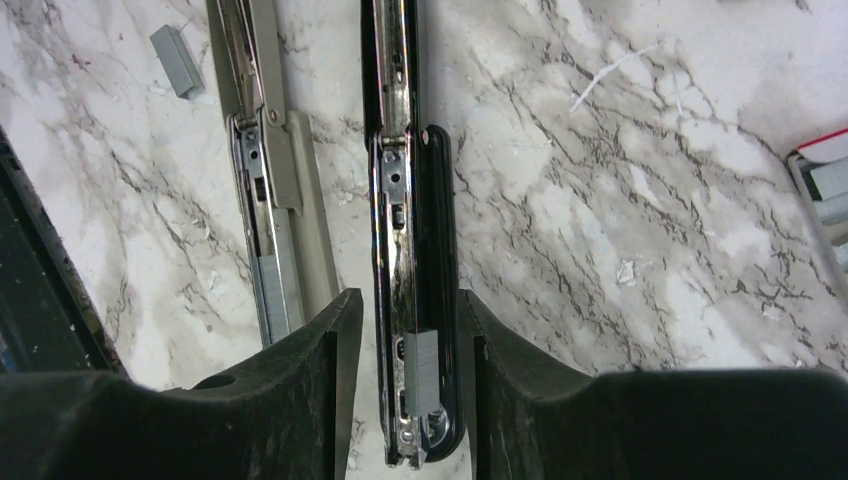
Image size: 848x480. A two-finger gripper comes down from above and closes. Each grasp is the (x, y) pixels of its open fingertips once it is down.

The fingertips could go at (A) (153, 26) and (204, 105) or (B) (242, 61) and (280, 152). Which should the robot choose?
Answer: A

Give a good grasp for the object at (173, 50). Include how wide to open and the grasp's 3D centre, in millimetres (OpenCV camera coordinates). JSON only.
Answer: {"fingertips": [[158, 81], [204, 45]], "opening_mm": 35, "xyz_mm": [-130, -95, 228]}

